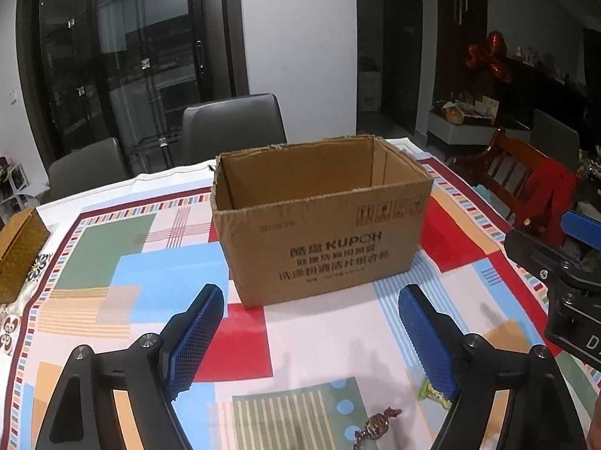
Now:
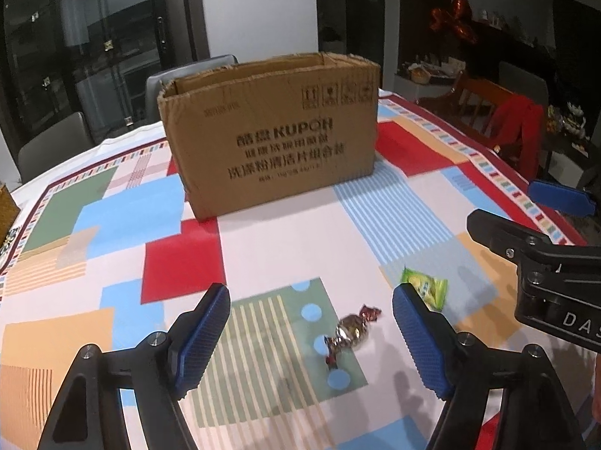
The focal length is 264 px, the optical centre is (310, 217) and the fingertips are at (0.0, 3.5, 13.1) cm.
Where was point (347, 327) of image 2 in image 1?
[373, 424]
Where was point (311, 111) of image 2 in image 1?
[363, 227]
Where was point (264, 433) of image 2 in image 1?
out of view
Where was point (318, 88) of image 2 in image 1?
[373, 207]
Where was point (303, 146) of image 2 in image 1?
[351, 255]
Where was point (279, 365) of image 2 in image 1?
[315, 446]
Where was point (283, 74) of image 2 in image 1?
[342, 194]
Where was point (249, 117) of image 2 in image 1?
[304, 233]
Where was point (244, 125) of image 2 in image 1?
[299, 240]
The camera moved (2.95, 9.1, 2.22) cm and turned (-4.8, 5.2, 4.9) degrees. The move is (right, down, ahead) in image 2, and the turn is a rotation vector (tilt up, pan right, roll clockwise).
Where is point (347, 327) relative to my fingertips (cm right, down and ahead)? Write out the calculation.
In image 1: (373, 424)
Lens distortion: too large to triangulate
Depth by eye ~ 18.4 cm
Right of the camera ~ 2.7 cm
Down from the camera ~ 8.2 cm
Offset = (right, down, depth) - fingertips = (2.7, 8.2, 18.4) - (0.0, 3.5, 13.1) = (2.7, 4.7, 5.3) cm
Is that point where the fingertips would close? no
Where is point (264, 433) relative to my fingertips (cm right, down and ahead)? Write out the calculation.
In image 1: out of view, so can't triangulate
Depth by eye ~ 13.7 cm
Right of the camera ~ -3.3 cm
Down from the camera ~ 15.3 cm
Offset = (right, down, depth) - fingertips = (-3.3, 15.3, 13.7) - (0.0, 3.5, 13.1) = (-3.3, 11.8, 0.6) cm
Is that point where the fingertips would close? no
